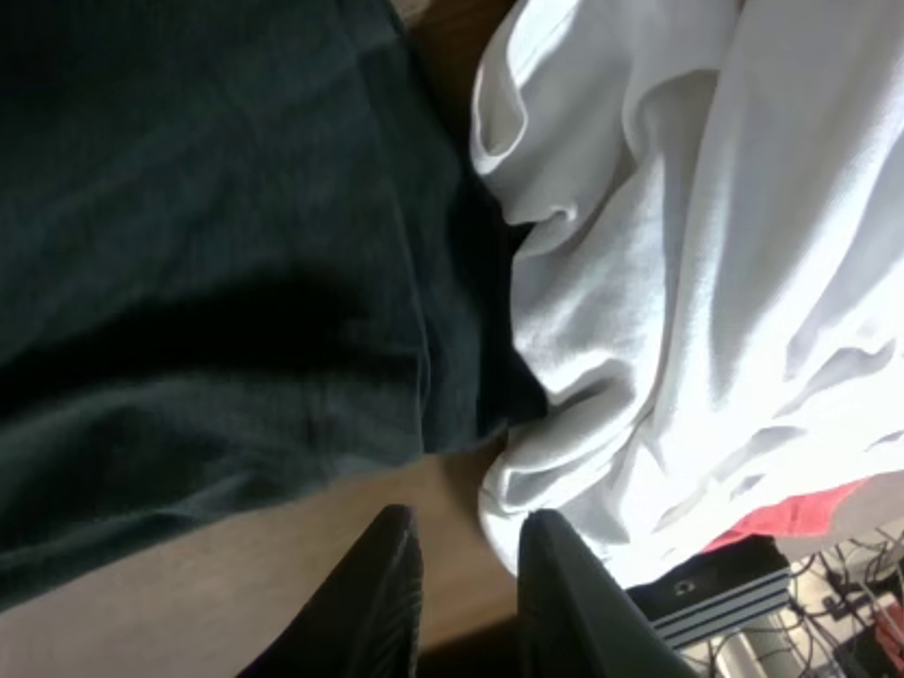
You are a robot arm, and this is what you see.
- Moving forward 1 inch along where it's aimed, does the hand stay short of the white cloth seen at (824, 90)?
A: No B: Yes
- B
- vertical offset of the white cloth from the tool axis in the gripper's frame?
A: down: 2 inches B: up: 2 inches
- B
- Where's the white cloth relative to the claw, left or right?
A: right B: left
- A
